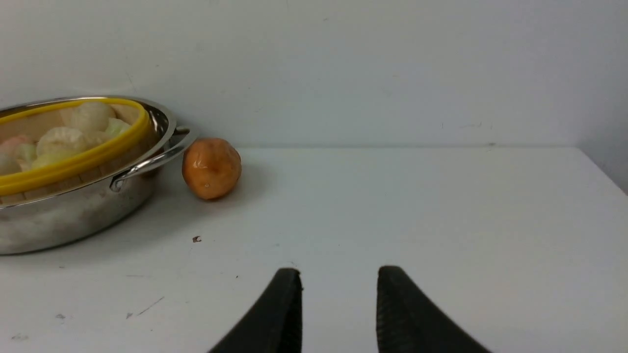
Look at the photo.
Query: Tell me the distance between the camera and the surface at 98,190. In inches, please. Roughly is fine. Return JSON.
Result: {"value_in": 15}
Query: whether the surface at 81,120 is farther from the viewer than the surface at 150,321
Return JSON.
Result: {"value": true}
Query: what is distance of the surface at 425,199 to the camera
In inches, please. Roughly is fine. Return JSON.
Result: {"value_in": 18}
